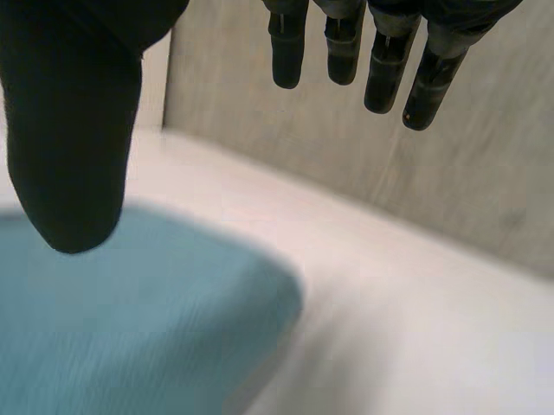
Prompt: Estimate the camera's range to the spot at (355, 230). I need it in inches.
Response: 21

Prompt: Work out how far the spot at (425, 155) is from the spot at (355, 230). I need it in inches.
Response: 7

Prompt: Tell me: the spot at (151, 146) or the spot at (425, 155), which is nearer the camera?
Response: spot at (425, 155)

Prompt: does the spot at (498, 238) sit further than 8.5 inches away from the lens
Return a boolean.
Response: true

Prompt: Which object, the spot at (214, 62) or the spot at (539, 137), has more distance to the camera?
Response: spot at (214, 62)

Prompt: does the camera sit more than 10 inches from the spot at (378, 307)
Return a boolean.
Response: true

